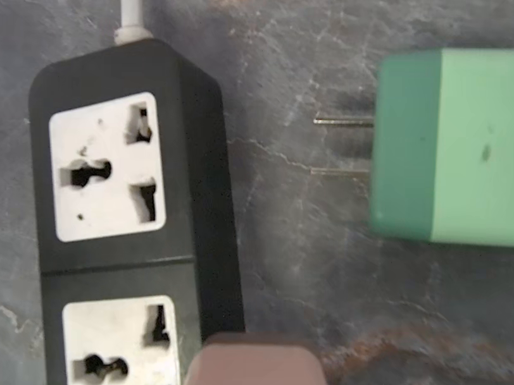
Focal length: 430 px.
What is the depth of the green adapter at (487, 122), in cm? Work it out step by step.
Actual size ≈ 4.0 cm
Edges: (482, 244), (491, 49)
Size in pixels = √((491 − 482)² + (244 − 49)²) = 195 px
Distance from the camera = focal length × actual size / size in pixels = 430 × 4.0 / 195 = 8.8 cm
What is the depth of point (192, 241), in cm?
10.9
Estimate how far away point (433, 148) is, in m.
0.10
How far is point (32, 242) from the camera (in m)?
0.16
